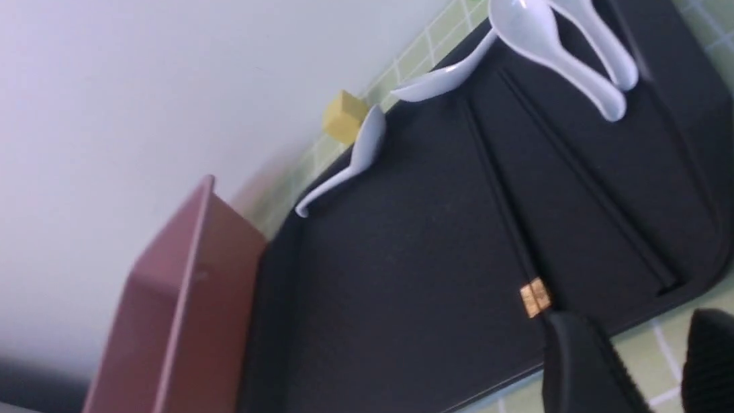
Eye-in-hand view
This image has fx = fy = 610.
Question: Give the depth of the spot at pixel x=174, y=36 relative to the camera. Report lengths in millimeters. Answer in JSON.
Answer: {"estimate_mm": 635}

Question: Range to the spot at pixel x=631, y=291? Report lengths in millimeters. Answer in JSON.
Answer: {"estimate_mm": 284}

Question: Report the point-to-point distance between the spot at pixel x=161, y=10 and the spot at pixel x=631, y=291. Report lengths in millimeters. Answer in JSON.
Answer: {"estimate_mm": 522}

Question: What is the true 3D distance from the spot at pixel x=377, y=349 to the spot at pixel x=557, y=17? Report lengths in millimeters. Answer in JSON.
Answer: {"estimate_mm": 268}

Question: how far away is the spot at pixel x=557, y=17 from the camera in this shot
Report lengths in millimeters. Answer in JSON.
Answer: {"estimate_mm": 428}

Question: How far into the scene is the spot at pixel x=161, y=10, counting from the camera? Report lengths in millimeters. Answer in JSON.
Answer: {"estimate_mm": 616}

Question: How far does the spot at pixel x=508, y=247 lie from the point of view of this shot? Report lengths in millimeters. Answer in JSON.
Answer: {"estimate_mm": 367}

Question: Which one is closer to the lens, the spot at pixel x=664, y=316 or the spot at pixel x=377, y=349, in this image? Answer in JSON.
Answer: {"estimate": "spot at pixel x=664, y=316"}

